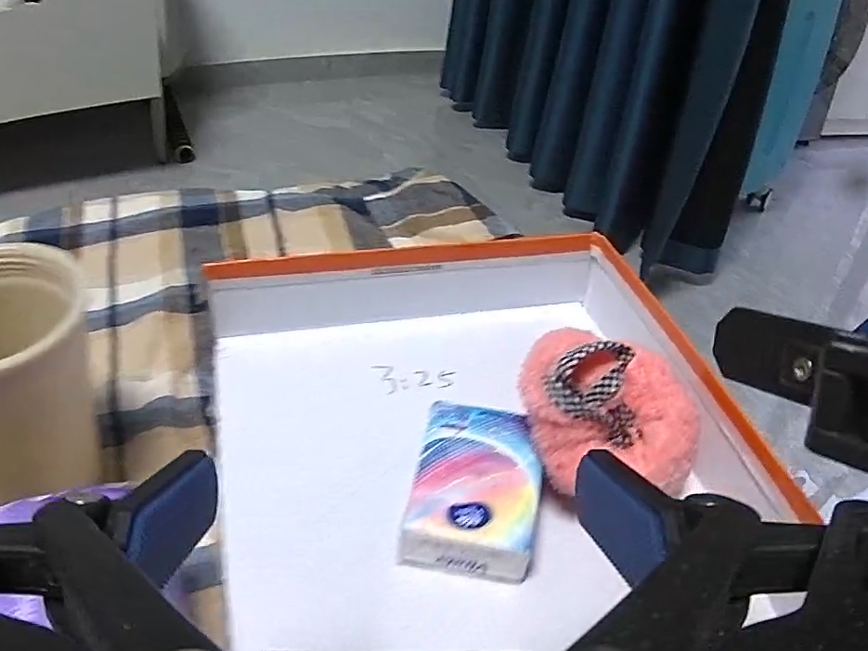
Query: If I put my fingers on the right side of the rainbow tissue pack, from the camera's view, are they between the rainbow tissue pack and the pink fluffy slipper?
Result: Yes.
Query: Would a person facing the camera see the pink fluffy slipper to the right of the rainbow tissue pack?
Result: No.
